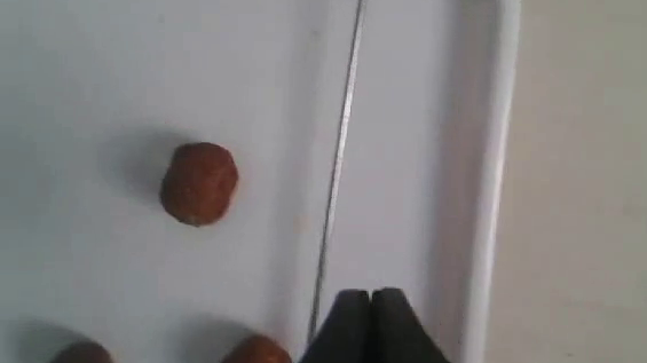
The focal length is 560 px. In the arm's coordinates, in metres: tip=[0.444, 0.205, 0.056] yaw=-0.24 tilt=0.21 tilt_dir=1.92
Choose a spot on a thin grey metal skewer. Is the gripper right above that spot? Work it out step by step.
Thin grey metal skewer: pixel (349, 91)
Spot straight below the gripper: (390, 237)
Gap right in the image ≈ -0.015 m
Gap up in the image ≈ 0.048 m
Image right, in the arm's axes = (cos(yaw), sin(yaw)) = (cos(-0.24), sin(-0.24)) = (0.971, -0.238)
Image up, in the arm's axes = (-sin(yaw), cos(yaw)) = (0.238, 0.971)
Move = gap right × image right + gap up × image up = -0.015 × (0.971, -0.238) + 0.048 × (0.238, 0.971) = (-0.003, 0.050) m
New position = tip + move = (0.444, 0.205) + (-0.003, 0.050) = (0.441, 0.255) m
Distance to move = √((-0.003)² + 0.050²) = 0.050 m
Lined up (within 0.02 m)? 0.050 ≥ 0.02, so no
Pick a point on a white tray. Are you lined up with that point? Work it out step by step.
White tray: pixel (154, 36)
Spot straight below the gripper: (390, 237)
Gap right in the image ≈ -0.082 m
Gap up in the image ≈ 0.064 m
Image right, in the arm's axes = (cos(yaw), sin(yaw)) = (cos(-0.24), sin(-0.24)) = (0.971, -0.238)
Image up, in the arm's axes = (-sin(yaw), cos(yaw)) = (0.238, 0.971)
Move = gap right × image right + gap up × image up = -0.082 × (0.971, -0.238) + 0.064 × (0.238, 0.971) = (-0.064, 0.082) m
New position = tip + move = (0.444, 0.205) + (-0.064, 0.082) = (0.380, 0.287) m
Distance to move = √((-0.064)² + 0.082²) = 0.104 m
Lined up (within 0.02 m)? 0.104 ≥ 0.02, so no
